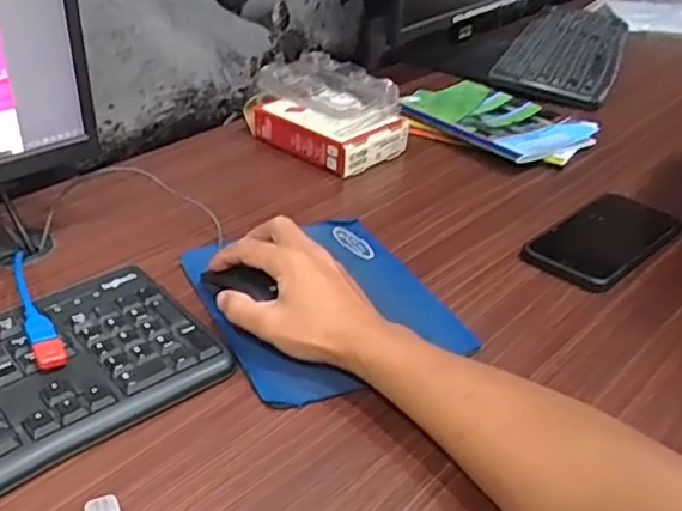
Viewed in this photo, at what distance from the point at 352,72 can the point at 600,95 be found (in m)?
0.351

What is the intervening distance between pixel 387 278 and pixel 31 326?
0.946ft

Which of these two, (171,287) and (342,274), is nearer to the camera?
(342,274)

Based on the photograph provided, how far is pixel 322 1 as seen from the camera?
3.147 feet

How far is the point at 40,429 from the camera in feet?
1.316

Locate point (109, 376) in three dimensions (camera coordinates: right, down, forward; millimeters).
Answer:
(-153, 80, 443)

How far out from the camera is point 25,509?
0.369 meters

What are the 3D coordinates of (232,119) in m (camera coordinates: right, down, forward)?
(-0.141, -0.175, 0.905)

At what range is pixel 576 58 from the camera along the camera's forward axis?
3.534ft

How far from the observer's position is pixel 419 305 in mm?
566

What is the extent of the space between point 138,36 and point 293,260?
40.5 cm

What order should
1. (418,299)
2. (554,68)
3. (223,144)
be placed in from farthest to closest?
(554,68)
(223,144)
(418,299)

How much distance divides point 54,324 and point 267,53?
547 mm

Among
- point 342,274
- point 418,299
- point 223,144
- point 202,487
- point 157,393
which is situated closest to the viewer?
point 202,487

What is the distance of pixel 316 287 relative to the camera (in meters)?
0.478

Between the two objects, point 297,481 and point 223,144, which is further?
point 223,144

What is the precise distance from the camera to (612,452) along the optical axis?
14.31 inches

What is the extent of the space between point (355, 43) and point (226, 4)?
0.286m

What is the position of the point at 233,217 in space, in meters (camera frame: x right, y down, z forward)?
(-0.117, -0.041, 0.753)

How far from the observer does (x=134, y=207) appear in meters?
0.645

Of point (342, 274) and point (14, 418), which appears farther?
point (342, 274)

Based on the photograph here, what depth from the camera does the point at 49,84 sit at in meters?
0.561

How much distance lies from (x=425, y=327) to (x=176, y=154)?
0.435m
